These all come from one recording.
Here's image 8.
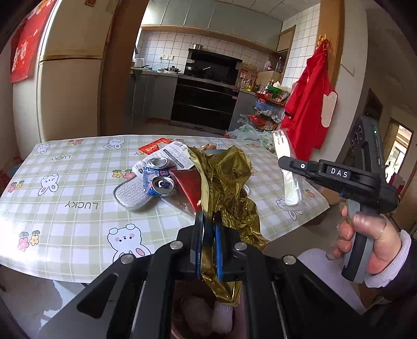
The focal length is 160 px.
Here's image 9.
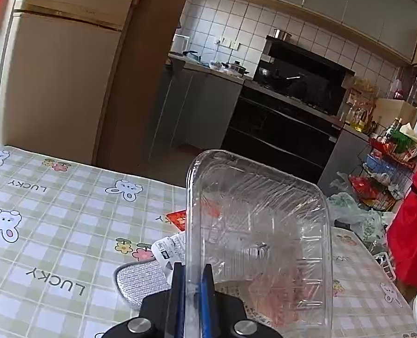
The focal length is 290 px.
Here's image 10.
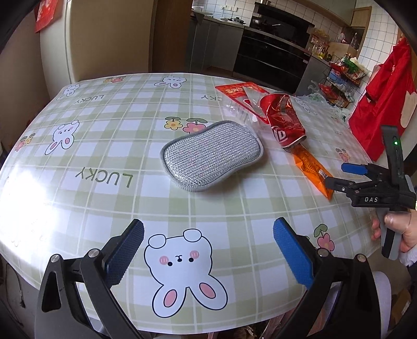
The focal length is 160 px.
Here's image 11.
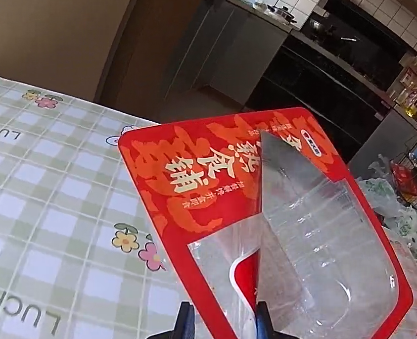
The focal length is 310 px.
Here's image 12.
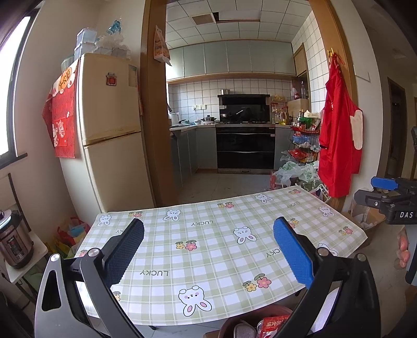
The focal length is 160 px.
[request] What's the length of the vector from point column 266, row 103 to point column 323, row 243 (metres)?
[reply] 2.547 metres
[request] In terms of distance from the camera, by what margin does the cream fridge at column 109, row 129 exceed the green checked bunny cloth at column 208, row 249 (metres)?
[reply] 0.229 metres
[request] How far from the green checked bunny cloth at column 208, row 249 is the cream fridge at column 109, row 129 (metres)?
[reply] 0.773 metres
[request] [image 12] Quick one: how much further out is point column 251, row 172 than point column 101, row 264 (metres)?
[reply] 2.426 metres
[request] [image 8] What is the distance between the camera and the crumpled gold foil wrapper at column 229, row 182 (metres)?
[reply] 0.130 metres
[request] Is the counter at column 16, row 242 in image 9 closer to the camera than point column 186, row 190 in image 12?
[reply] yes
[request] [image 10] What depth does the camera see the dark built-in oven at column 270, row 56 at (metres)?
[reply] 1.516 metres
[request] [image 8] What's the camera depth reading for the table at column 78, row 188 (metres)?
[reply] 0.318 metres
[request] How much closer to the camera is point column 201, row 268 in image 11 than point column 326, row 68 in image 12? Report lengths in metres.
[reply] 0.947 metres
